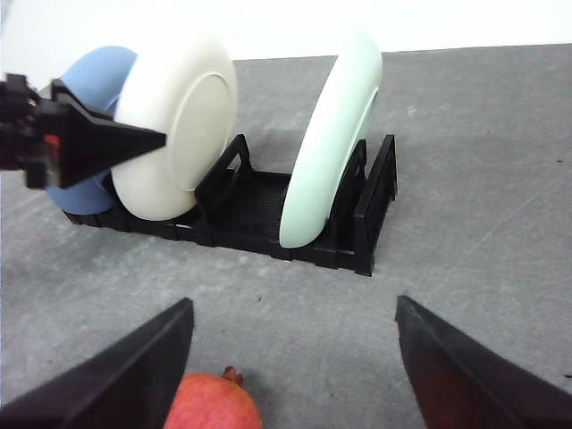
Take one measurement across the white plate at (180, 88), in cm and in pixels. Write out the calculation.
Actual size ≈ 17.8 cm
Edge pixels: (144, 218), (202, 30)
Size in pixels = √((202 − 144)² + (218 − 30)²) = 197 px
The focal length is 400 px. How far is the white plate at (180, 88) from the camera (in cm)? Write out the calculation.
Distance = focal length × actual size / size in pixels = 400 × 17.8 / 197 = 36.1 cm
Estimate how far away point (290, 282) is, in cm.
38.7
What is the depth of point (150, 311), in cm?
39.6
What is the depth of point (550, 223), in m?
0.374
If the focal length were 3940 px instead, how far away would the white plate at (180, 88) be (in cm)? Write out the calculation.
Distance = focal length × actual size / size in pixels = 3940 × 17.8 / 197 = 356.0 cm
